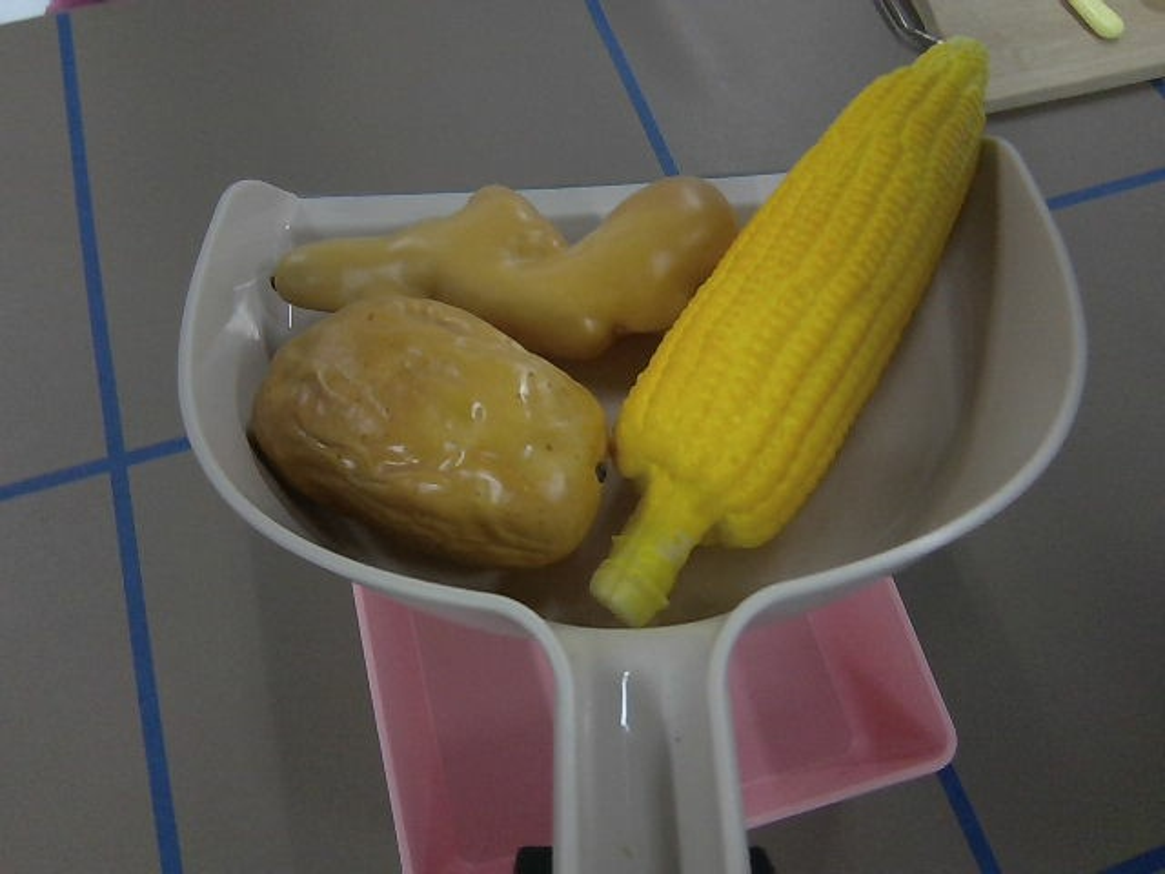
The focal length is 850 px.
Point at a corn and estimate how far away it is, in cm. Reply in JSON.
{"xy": [741, 408], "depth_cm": 18.2}
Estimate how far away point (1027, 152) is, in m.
0.624
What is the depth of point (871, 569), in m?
0.146
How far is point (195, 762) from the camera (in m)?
0.450
